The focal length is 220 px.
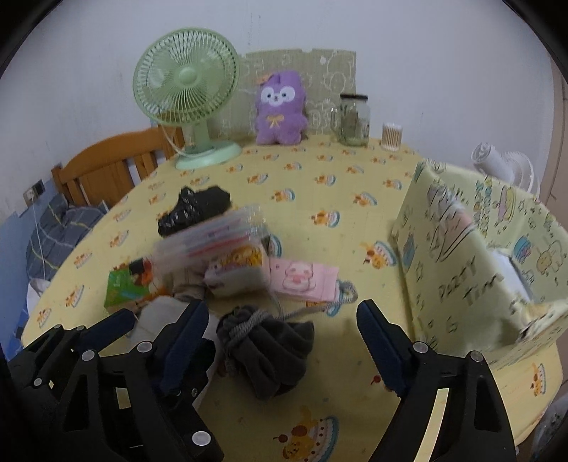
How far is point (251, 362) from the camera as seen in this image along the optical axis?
0.105 metres

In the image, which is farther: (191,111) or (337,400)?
(191,111)

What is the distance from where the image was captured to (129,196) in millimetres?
378

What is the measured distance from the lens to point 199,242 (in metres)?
0.169

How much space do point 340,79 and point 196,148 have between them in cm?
44.0

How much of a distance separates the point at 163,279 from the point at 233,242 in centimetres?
7.4

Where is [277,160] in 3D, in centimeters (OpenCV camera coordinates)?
(-1.1, -17.5, 43.6)

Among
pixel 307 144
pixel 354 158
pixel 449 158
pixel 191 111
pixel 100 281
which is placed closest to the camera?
pixel 100 281

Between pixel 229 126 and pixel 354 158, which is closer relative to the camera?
pixel 354 158

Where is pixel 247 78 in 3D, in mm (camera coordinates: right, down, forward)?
(-100, -479, 496)

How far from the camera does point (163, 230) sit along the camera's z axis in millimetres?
242

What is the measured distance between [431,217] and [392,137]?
46.5 cm

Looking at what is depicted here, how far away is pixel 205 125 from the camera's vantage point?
44.6 cm

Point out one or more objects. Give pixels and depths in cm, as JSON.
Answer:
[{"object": "yellow patterned box", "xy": [461, 270], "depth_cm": 8.3}, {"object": "dark grey drawstring pouch", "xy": [269, 352], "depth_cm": 10.9}, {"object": "pink packet", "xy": [301, 281], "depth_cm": 17.8}]

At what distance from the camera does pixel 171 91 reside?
29.1 centimetres

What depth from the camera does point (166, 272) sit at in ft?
0.547

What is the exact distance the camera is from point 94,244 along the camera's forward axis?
0.851ft

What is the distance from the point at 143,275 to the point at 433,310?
9.35 inches
